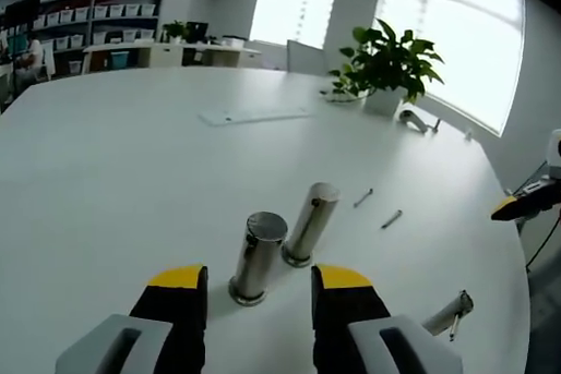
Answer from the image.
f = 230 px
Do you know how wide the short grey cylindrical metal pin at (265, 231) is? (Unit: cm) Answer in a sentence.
The short grey cylindrical metal pin at (265, 231) has a width of 1.7cm.
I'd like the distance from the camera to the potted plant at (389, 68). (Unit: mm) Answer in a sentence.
Relative to the camera, the potted plant at (389, 68) sits at a depth of 660mm.
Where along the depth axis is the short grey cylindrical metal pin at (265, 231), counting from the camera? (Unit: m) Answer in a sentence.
The z-distance from the camera to the short grey cylindrical metal pin at (265, 231) is 0.103m.
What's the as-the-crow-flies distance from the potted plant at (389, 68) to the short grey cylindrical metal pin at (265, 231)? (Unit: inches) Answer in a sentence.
The Euclidean distance from the potted plant at (389, 68) to the short grey cylindrical metal pin at (265, 231) measures 32.2in.
